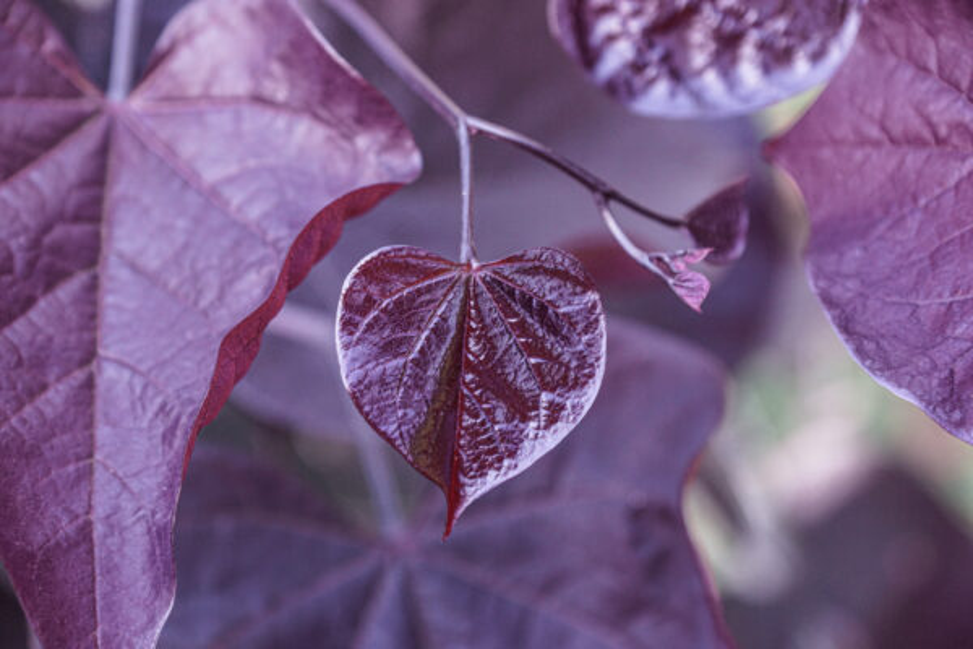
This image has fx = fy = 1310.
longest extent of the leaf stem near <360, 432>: 4.5 cm
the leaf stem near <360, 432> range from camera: 24.0 cm
